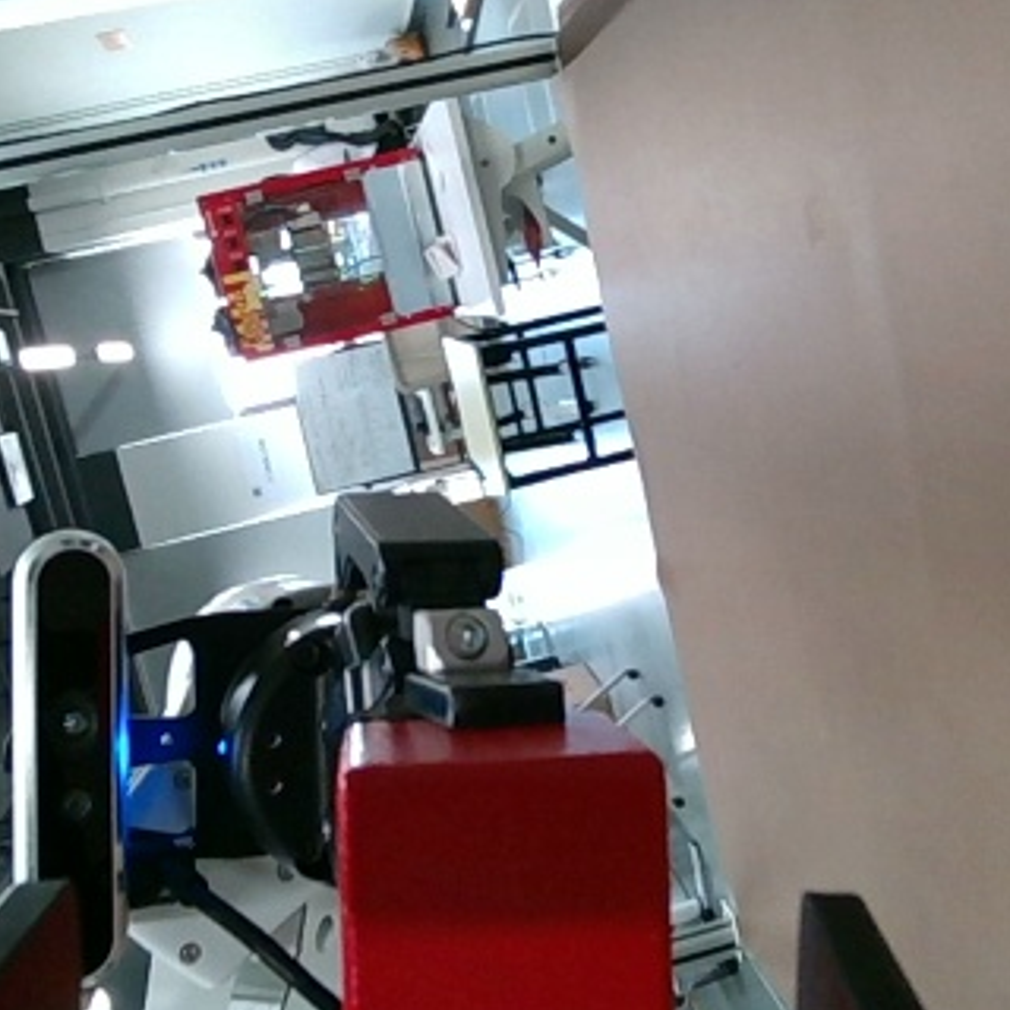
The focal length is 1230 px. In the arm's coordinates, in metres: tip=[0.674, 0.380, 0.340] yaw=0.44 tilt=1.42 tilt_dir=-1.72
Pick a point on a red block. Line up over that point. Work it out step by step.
Red block: pixel (500, 850)
Going straight down, the gripper lands: right of the image
Offset right in the image ≈ -0.011 m
Offset up in the image ≈ -0.016 m
Image right, in the arm's axes = (cos(yaw), sin(yaw)) = (cos(0.44), sin(0.44)) = (0.905, 0.426)
Image up, in the arm's axes = (-sin(yaw), cos(yaw)) = (-0.426, 0.905)
Move = offset right × image right + offset up × image up = -0.011 × (0.905, 0.426) + (-0.016) × (-0.426, 0.905) = (-0.003, -0.019) m
Goal = tip + move = (0.674, 0.380) + (-0.003, -0.019) = (0.671, 0.361) m
Length of the move = √((-0.003)² + (-0.019)²) = 0.019 m
Lined up to begin with (within 0.02 m)? 0.019 < 0.02, so yes
